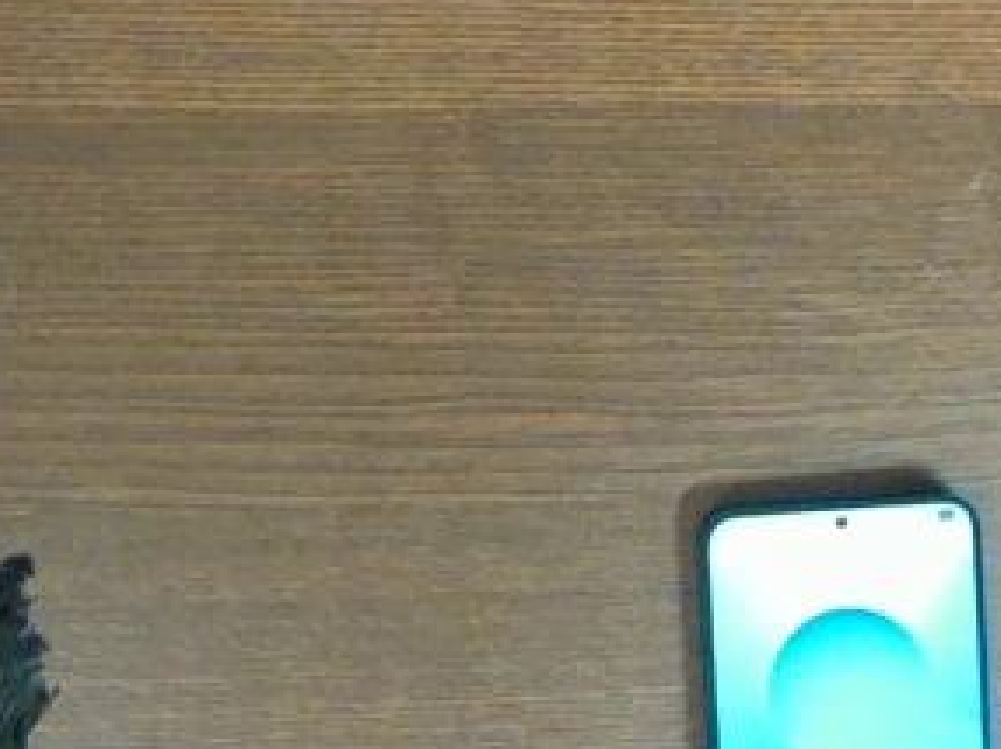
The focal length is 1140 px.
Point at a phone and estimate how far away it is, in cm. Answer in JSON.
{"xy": [845, 645], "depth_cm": 29.9}
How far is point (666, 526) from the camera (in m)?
0.306
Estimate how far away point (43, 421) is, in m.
0.294
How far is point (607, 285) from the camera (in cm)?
30.6
